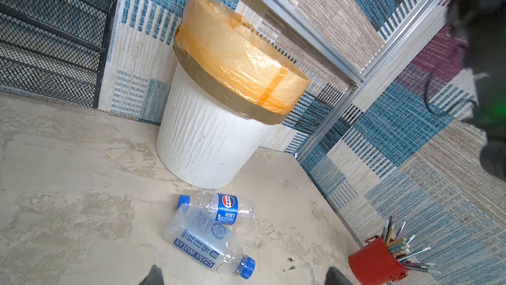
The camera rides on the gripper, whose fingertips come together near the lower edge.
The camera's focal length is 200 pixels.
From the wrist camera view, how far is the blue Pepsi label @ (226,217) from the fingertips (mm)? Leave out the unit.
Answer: 307
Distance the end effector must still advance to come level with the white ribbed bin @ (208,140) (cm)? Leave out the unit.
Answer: 30.2
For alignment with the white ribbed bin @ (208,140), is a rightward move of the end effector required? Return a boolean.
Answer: false
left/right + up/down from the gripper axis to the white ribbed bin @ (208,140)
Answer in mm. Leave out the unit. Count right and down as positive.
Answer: (-64, 54)
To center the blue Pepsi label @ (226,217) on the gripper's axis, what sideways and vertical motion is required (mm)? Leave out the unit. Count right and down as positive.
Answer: (-31, 182)
